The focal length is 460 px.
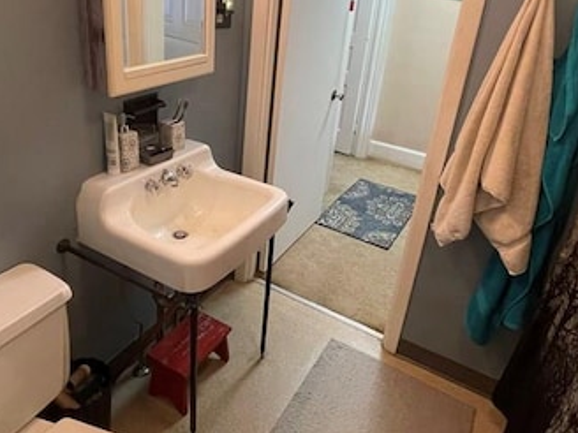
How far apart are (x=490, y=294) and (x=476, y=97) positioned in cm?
70

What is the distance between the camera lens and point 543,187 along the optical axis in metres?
1.44

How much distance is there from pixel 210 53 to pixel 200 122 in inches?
12.0

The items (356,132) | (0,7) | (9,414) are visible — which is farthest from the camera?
(356,132)

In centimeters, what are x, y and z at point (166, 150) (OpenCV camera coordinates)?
(-44, -24, 158)

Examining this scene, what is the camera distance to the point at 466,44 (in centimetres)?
147

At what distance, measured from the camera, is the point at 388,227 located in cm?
310

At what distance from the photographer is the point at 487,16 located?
1408mm

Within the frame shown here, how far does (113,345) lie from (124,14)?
125cm

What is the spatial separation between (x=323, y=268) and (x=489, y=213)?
122 cm

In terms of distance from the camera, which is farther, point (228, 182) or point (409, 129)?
point (409, 129)

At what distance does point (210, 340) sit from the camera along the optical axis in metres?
1.87

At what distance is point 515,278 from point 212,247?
1058mm

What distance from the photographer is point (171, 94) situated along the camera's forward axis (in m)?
1.61

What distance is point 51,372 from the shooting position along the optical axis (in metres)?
1.24

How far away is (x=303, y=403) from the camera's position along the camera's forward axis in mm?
1897

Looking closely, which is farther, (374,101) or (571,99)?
(374,101)

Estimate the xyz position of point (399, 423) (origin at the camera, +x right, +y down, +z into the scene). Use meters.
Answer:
(0.41, 0.76, 1.87)

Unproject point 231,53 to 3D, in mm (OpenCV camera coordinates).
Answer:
(-242, -687, 1816)

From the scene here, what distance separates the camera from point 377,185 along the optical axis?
3.64 metres

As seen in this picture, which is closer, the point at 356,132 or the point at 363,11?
the point at 363,11

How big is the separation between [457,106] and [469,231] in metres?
0.44

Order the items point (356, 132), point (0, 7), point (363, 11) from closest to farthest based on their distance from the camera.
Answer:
point (0, 7) → point (363, 11) → point (356, 132)
